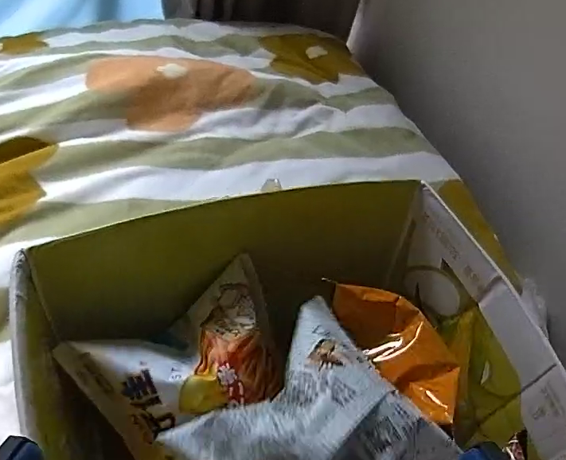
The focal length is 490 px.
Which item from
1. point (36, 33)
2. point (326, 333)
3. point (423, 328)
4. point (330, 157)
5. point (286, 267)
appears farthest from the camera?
point (36, 33)

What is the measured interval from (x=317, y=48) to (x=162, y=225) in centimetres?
97.3

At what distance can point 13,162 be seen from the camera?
2.182 feet

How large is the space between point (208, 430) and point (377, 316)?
12.2cm

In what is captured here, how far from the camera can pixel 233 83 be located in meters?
0.879

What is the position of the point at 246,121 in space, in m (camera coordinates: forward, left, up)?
(0.856, 0.063, 0.194)

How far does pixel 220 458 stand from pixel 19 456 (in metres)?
0.115

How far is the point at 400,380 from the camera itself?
0.826 feet

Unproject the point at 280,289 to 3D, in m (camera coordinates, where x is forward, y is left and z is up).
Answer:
(0.313, 0.001, -0.038)

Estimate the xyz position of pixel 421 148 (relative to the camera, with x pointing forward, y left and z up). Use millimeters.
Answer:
(891, -259, 158)

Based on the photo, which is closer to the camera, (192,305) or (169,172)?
(192,305)

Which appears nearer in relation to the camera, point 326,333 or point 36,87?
point 326,333

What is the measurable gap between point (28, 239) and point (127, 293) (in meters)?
0.400

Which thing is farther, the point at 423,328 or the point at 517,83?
the point at 517,83

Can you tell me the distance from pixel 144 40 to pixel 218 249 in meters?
0.884

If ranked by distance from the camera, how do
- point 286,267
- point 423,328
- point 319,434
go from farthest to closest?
1. point 286,267
2. point 423,328
3. point 319,434

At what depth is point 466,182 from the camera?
1015 mm

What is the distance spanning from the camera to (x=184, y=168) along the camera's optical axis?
29.71 inches

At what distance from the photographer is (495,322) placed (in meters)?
0.259

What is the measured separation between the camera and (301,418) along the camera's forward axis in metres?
0.197

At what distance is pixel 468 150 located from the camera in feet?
3.287

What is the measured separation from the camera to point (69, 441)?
0.202 metres

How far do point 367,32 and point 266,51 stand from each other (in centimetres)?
39.1
